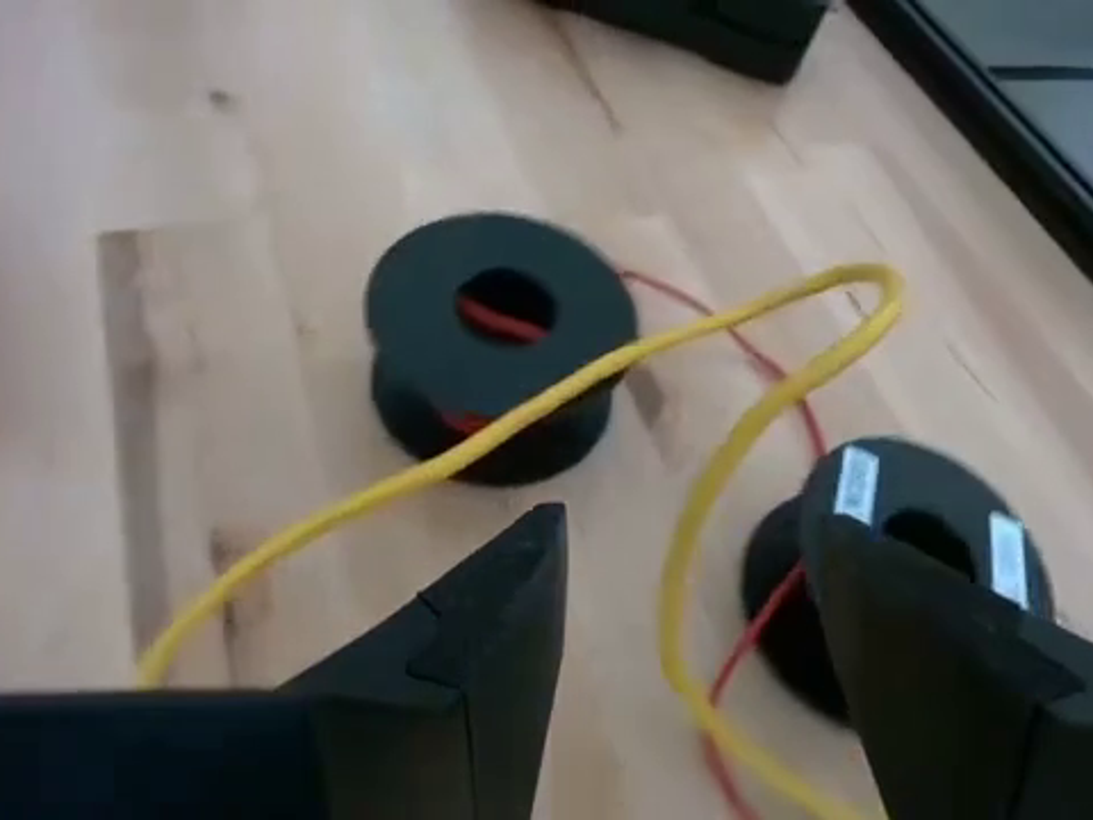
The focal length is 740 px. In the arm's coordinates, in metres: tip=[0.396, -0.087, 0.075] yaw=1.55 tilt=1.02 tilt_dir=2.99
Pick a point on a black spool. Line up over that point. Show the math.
Black spool: at (495, 260)
Where the gripper would land: (604, 692)
Gap right in the picture ≈ -0.038 m
Gap up in the picture ≈ 0.094 m
Picture right, in the arm's axes = (cos(yaw), sin(yaw)) = (cos(1.55), sin(1.55)) = (0.021, 1.000)
Picture up, in the arm's axes = (-sin(yaw), cos(yaw)) = (-1.000, 0.021)
Move = gap right · picture right + gap up · picture up = -0.038 · (0.021, 1.000) + 0.094 · (-1.000, 0.021) = (-0.095, -0.036) m
New position = tip + move = (0.396, -0.087) + (-0.095, -0.036) = (0.301, -0.123) m
Distance to move = √((-0.095)² + (-0.036)²) = 0.102 m
Lined up before the move (within 0.02 m)? 0.102 ≥ 0.02, so no
